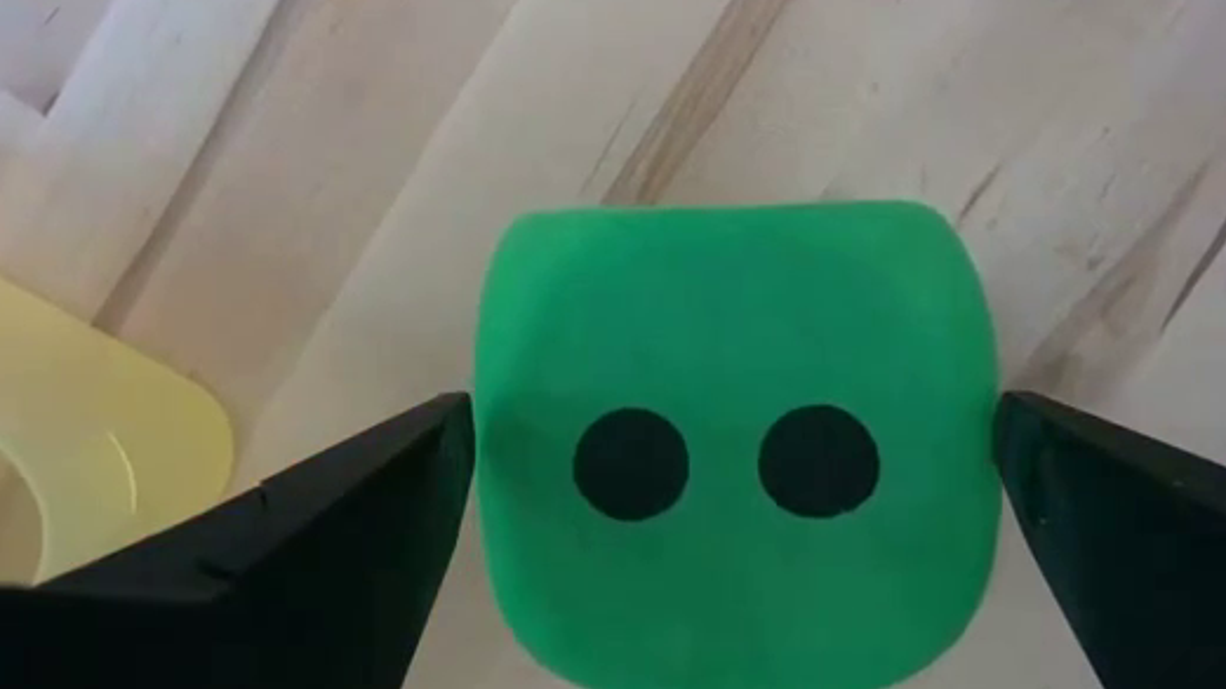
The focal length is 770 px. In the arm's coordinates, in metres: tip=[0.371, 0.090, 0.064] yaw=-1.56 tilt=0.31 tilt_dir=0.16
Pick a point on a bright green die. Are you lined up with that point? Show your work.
Bright green die: pixel (733, 443)
Spot straight below the gripper: (740, 419)
Error right in the image: about -0.001 m
Error up in the image: about -0.003 m
Image right, in the arm's axes = (cos(yaw), sin(yaw)) = (cos(-1.56), sin(-1.56)) = (0.011, -1.000)
Image up, in the arm's axes = (-sin(yaw), cos(yaw)) = (1.000, 0.011)
Move = error right * image right + error up * image up = -0.001 * (0.011, -1.000) + (-0.003) * (1.000, 0.011) = (-0.003, 0.001) m
Goal = tip + move = (0.371, 0.090) + (-0.003, 0.001) = (0.368, 0.091) m
Distance to move = sqrt((-0.003)^2 + 0.001^2) = 0.003 m
Lined up (within 0.02 m)? 0.003 < 0.02, so yes
